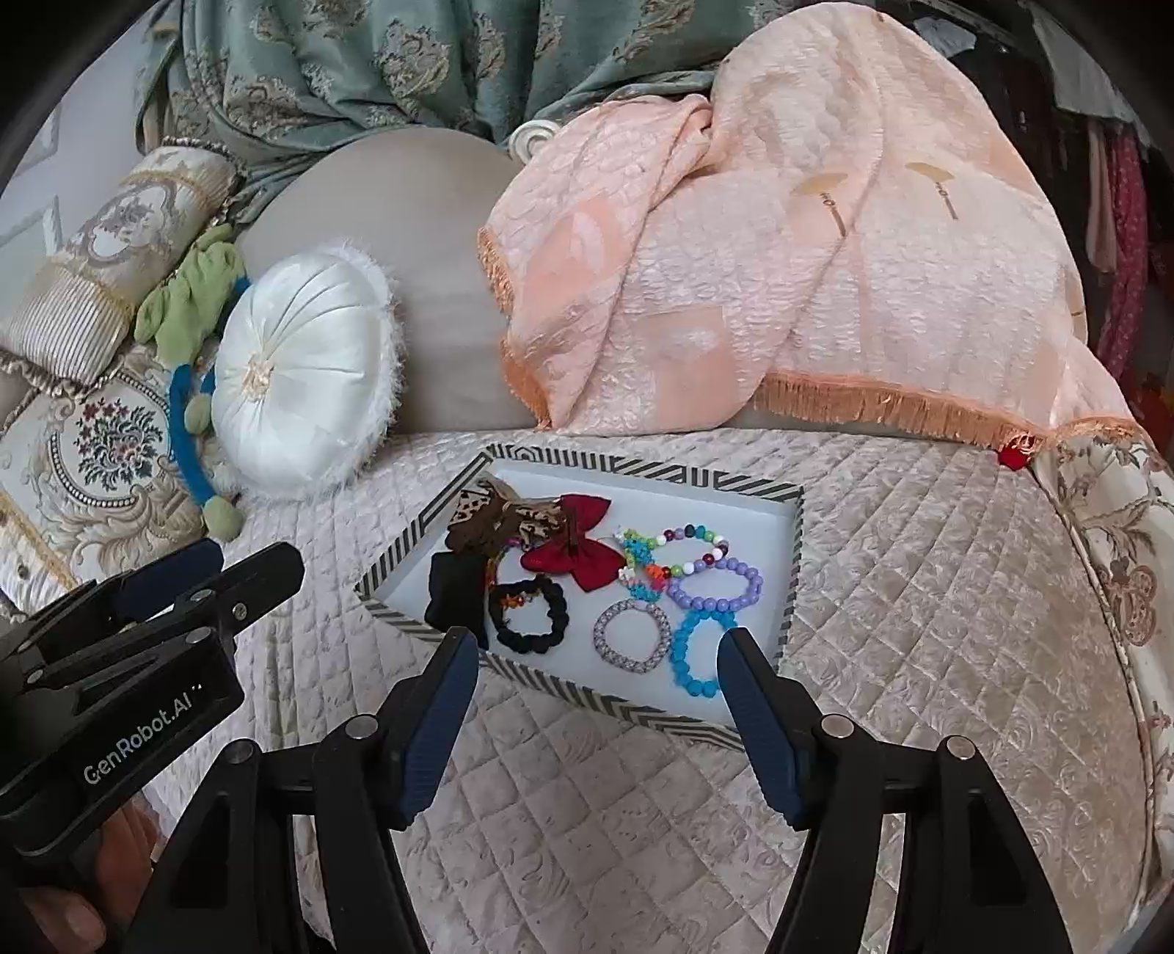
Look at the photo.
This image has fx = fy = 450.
required jaw opening for the black scrunchie at pixel (527, 588) = 5.9 centimeters.
nearer item, the peach fringed cushion at pixel (833, 236) vs the quilted cream bedspread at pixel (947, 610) = The quilted cream bedspread.
